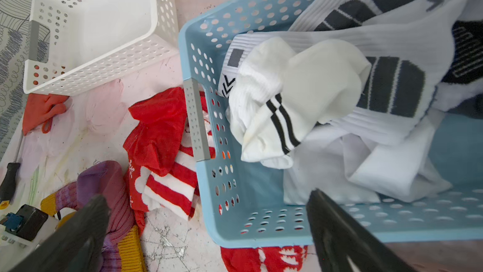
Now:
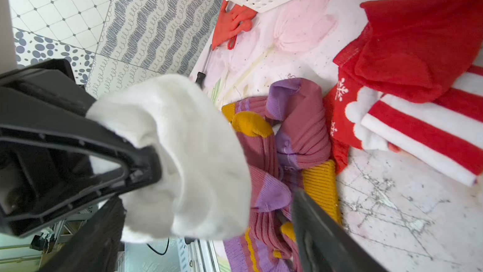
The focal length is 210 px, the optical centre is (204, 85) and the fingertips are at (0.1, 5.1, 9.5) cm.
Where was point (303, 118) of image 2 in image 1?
[109, 199]
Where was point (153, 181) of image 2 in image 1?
out of view
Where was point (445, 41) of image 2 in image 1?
[169, 133]
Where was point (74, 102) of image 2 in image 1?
out of view
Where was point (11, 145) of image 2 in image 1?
out of view
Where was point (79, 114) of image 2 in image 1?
out of view
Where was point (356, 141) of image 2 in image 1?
[145, 207]
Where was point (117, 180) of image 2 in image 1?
out of view
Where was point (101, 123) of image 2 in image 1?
out of view
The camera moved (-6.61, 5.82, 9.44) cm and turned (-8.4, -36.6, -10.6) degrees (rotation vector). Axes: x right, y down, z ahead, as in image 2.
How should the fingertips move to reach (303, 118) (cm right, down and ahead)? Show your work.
Same point in image 1: (109, 199)
Lens distortion: small
Without the rotation = (109, 199) rotated by (8.4, 36.6, 10.6) degrees = (236, 149)
Shift in x = 236 − 303 = -67 px
Pixels from centre = 236 − 204 = 32 px
Depth = (focal length × move right − pixels from centre × move ahead) / shift = (210 × (-6.61) − 32 × 9.44) / (-67) = (-1388.1 − 302.08) / (-67) = -1690.18 / (-67) = 25.2 cm
Right of the camera ≈ 11.9 cm
Down from the camera ≈ 3.7 cm
From the fingertips = (right, down, depth) − fingertips = (11.9, 3.7, 25.2) − (0.1, 5.1, 9.5) = (11.8, -1.4, 15.7) cm
If I closed now, would that point be between the fingertips? no
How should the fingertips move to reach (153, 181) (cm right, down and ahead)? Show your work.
Same point in image 1: out of view, so can't triangulate
Estimated depth ≈ 8.8 cm
Right of the camera ≈ -2.2 cm
Down from the camera ≈ 3.8 cm
From the fingertips = (right, down, depth) − fingertips = (-2.2, 3.8, 8.8) − (0.1, 5.1, 9.5) = (-2.3, -1.3, -0.7) cm
If I closed now, would that point be between the fingertips? maybe
